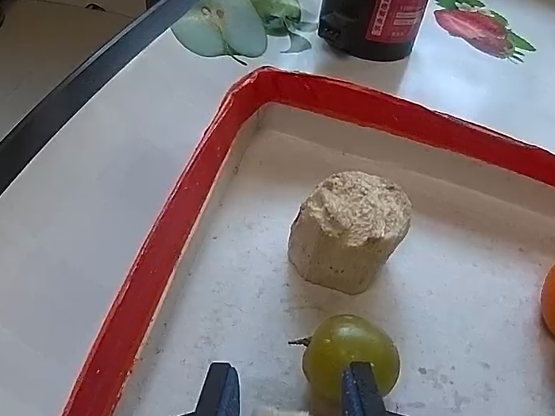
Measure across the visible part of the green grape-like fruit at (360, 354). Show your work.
Physical span ≈ 2.7 cm
Edges: (302, 362), (397, 350)
Span in pixels = √((397 - 302)² + (362 - 350)²) = 96 px
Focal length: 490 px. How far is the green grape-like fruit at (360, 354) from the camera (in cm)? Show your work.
Depth = focal length · physical span / span in pixels = 490 · 2.7 / 96 = 13.8 cm
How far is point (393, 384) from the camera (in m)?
0.133
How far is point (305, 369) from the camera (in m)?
0.131
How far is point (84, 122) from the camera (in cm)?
16.6
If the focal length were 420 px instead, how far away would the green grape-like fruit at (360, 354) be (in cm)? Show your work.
Depth = focal length · physical span / span in pixels = 420 · 2.7 / 96 = 11.8 cm
